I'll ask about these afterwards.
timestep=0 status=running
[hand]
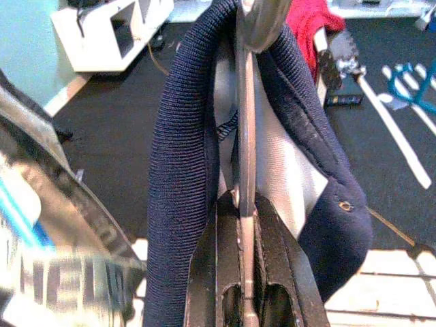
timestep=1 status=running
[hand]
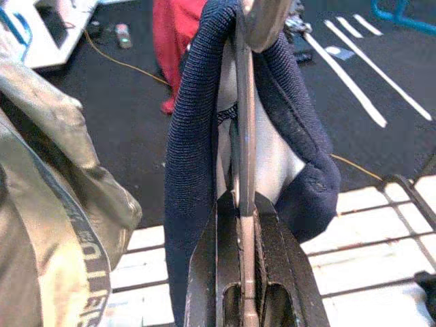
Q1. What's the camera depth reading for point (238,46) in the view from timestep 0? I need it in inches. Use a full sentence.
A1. Point (238,46) in the view from timestep 0 is at a depth of 3.1 inches.

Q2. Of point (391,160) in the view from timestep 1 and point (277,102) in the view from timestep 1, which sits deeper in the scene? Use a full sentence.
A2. Seen from the camera, of point (391,160) in the view from timestep 1 and point (277,102) in the view from timestep 1 the further one is point (391,160) in the view from timestep 1.

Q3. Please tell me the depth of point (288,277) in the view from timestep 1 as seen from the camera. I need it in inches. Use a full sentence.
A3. In camera coordinates, point (288,277) in the view from timestep 1 has a depth of 2.6 inches.

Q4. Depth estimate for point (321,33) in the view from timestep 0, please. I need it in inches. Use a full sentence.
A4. Point (321,33) in the view from timestep 0 is at a depth of 43.1 inches.

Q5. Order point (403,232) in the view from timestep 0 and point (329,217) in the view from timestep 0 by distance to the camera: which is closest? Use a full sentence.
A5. Between point (329,217) in the view from timestep 0 and point (403,232) in the view from timestep 0, the nearer to the camera turns out to be point (329,217) in the view from timestep 0.

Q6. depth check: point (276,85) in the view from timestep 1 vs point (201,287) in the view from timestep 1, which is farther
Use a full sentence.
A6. Between point (276,85) in the view from timestep 1 and point (201,287) in the view from timestep 1, the more distant from the lens is point (276,85) in the view from timestep 1.

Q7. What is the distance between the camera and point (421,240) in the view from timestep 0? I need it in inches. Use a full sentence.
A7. From the lens, point (421,240) in the view from timestep 0 is about 37.1 inches away.

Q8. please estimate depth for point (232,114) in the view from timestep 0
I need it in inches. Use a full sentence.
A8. The camera is separated from point (232,114) in the view from timestep 0 by 4.0 inches.

